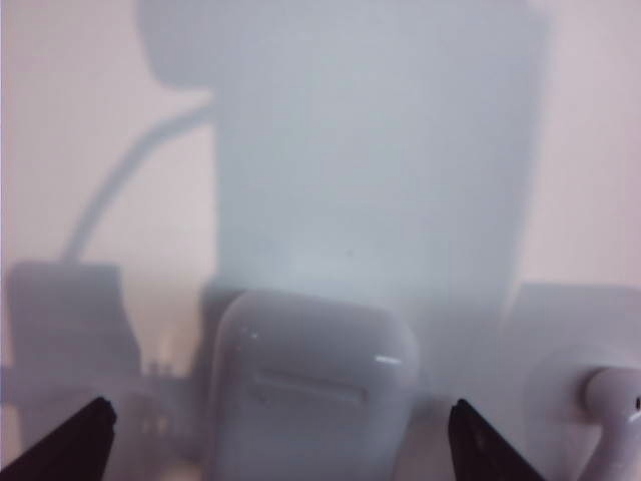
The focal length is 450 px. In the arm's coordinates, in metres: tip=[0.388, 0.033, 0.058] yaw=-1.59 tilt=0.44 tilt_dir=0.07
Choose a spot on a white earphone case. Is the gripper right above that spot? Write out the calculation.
White earphone case: at (312, 402)
Spot straight below the gripper: (283, 416)
Offset right in the image ~ 0.006 m
Offset up in the image ~ 0.004 m
Image right, in the arm's axes = (cos(yaw), sin(yaw)) = (cos(-1.59), sin(-1.59)) = (-0.019, -1.000)
Image up, in the arm's axes = (-sin(yaw), cos(yaw)) = (1.000, -0.019)
Move = offset right * image right + offset up * image up = 0.006 * (-0.019, -1.000) + 0.004 * (1.000, -0.019) = (0.004, -0.006) m
Goal = tip + move = (0.388, 0.033) + (0.004, -0.006) = (0.392, 0.027) m
Distance to move = sqrt(0.004**2 + (-0.006)**2) = 0.007 m
Lined up (within 0.02 m)? 0.007 < 0.02, so yes
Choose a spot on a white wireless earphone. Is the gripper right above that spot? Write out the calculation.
White wireless earphone: at (611, 406)
Spot straight below the gripper: (283, 416)
Offset right in the image ~ 0.073 m
Offset up in the image ~ -0.001 m
Image right, in the arm's axes = (cos(yaw), sin(yaw)) = (cos(-1.59), sin(-1.59)) = (-0.019, -1.000)
Image up, in the arm's axes = (-sin(yaw), cos(yaw)) = (1.000, -0.019)
Move = offset right * image right + offset up * image up = 0.073 * (-0.019, -1.000) + (-0.001) * (1.000, -0.019) = (-0.002, -0.073) m
Goal = tip + move = (0.388, 0.033) + (-0.002, -0.073) = (0.386, -0.040) m
Distance to move = sqrt((-0.002)**2 + (-0.073)**2) = 0.073 m
Lined up (within 0.02 m)? 0.073 >= 0.02, so no
